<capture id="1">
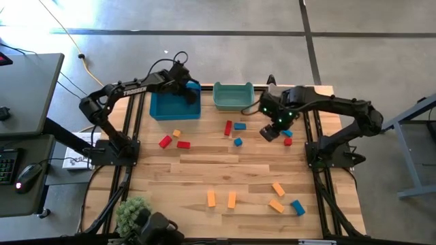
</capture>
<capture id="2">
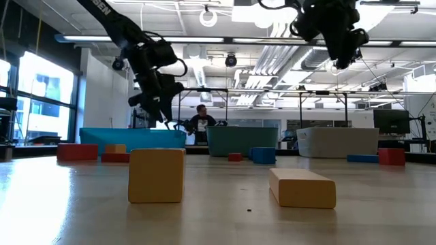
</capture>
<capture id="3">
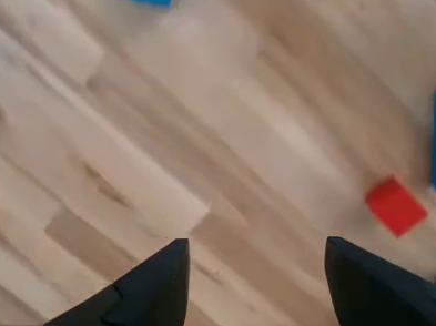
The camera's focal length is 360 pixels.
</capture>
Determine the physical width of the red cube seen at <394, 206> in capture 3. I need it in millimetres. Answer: 43 mm
